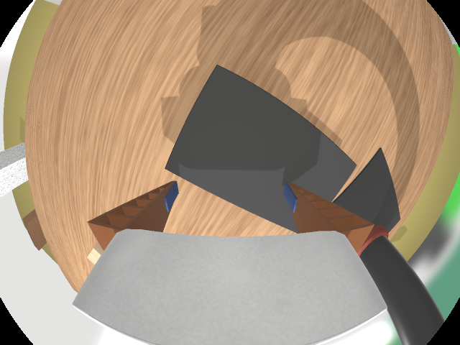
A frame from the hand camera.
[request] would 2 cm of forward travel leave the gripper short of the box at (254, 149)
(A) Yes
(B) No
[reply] (B) No
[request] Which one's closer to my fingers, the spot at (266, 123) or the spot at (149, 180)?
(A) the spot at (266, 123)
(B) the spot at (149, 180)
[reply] (A) the spot at (266, 123)
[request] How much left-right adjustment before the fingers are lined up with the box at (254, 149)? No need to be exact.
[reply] right 2 cm
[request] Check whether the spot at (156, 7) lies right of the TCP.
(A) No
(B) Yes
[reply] (A) No
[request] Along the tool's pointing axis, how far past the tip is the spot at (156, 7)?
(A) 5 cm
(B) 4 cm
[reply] (A) 5 cm
